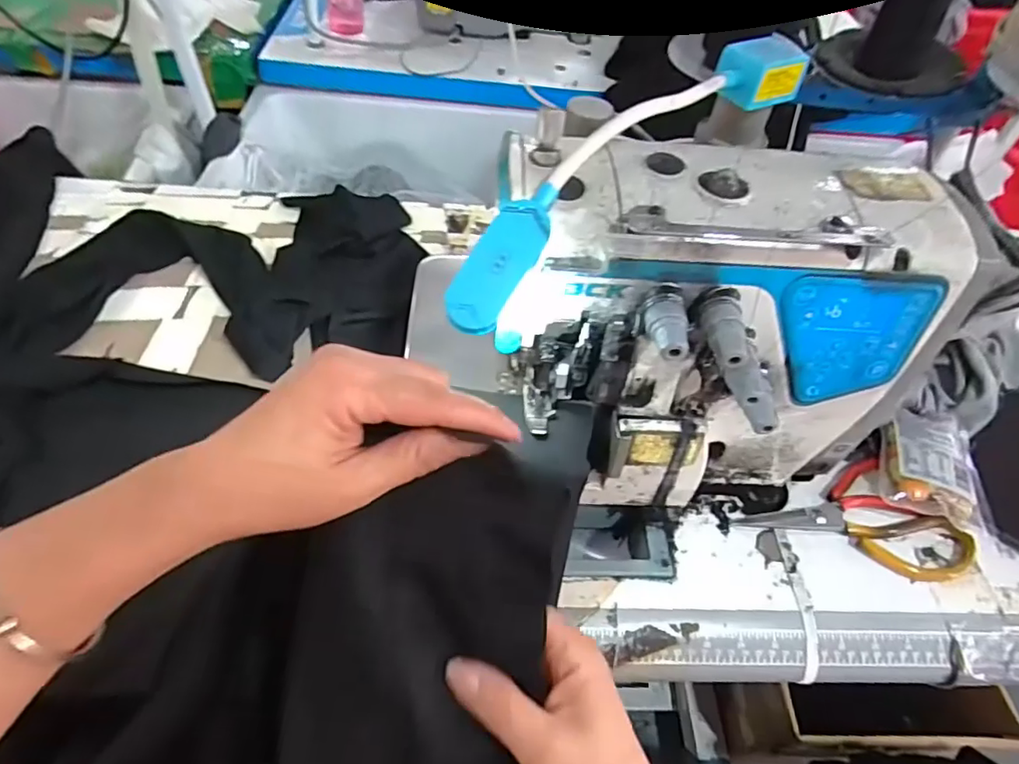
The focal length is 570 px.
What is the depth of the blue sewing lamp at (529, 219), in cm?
34.5
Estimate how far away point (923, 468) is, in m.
0.47
